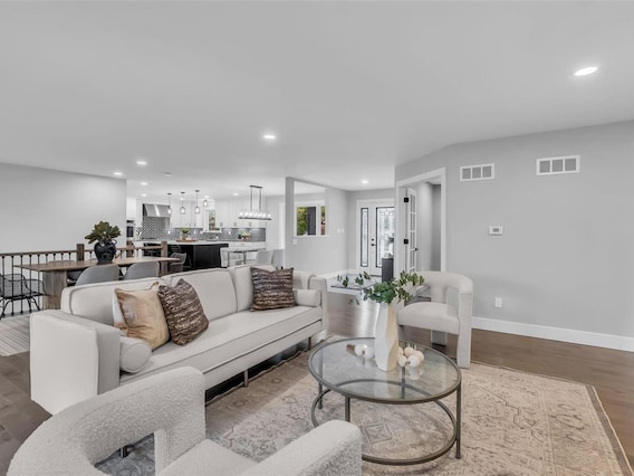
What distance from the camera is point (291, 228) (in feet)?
23.3

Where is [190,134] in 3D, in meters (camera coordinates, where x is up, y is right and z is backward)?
(1.23, -1.51, -4.12)

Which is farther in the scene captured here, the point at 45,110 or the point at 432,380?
the point at 45,110

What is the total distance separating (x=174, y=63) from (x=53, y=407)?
7.61 ft

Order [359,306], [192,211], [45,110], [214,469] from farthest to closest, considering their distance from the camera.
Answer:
[192,211] > [359,306] > [45,110] > [214,469]

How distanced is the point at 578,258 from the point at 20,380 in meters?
5.62

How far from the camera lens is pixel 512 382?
2.80m

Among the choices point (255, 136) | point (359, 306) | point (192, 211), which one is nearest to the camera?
point (255, 136)

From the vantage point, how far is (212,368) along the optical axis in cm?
237

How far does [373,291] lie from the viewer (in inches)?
87.6

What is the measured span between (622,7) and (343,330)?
369cm

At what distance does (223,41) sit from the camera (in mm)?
2141

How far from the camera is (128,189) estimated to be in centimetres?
906

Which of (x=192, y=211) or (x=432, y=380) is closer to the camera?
(x=432, y=380)

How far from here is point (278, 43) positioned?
2134 mm

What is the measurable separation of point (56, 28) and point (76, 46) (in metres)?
0.18

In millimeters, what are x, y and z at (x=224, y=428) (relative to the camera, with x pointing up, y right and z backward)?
(-1206, -582, -2186)

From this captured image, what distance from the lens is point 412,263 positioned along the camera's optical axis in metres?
6.23

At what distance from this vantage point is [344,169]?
20.6 feet

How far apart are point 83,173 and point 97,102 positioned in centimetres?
441

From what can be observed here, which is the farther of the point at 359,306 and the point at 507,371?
the point at 359,306

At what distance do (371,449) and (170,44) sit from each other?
8.98ft

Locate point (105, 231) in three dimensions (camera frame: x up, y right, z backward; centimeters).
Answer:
(9, -292, -480)
